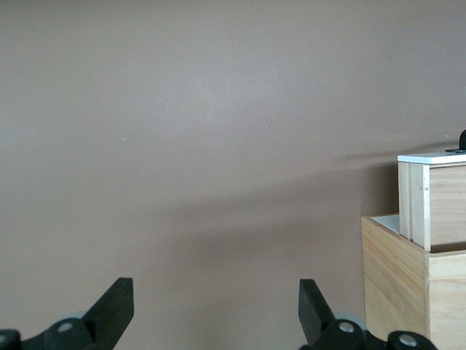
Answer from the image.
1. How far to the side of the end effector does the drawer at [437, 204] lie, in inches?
12.9 in to the right.
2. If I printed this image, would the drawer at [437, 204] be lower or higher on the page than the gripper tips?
Higher.
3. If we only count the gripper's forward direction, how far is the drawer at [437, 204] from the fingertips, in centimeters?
27.7 cm.
